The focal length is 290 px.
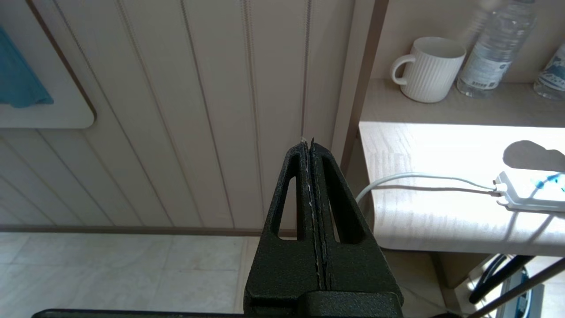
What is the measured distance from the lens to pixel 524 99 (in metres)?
0.54

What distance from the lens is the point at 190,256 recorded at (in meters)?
1.04

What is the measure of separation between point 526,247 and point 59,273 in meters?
1.33

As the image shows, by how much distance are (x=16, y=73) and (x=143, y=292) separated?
73.2 cm

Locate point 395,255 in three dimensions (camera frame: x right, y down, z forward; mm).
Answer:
(422, 341, 1056)

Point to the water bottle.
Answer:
(494, 44)

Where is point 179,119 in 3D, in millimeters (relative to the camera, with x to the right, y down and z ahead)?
(-257, -112, 713)

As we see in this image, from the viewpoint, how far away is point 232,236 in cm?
109.9

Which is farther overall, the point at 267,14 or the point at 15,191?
the point at 15,191

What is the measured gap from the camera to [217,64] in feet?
2.00

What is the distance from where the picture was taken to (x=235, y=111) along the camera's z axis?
2.293ft

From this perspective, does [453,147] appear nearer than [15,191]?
Yes

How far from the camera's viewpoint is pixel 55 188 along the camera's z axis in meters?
0.93

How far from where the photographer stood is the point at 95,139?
0.76 m

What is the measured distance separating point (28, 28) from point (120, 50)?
0.529ft

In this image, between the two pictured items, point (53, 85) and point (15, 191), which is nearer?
point (53, 85)

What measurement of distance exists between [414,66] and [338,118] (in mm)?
195

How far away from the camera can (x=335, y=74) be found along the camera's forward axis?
0.62 metres
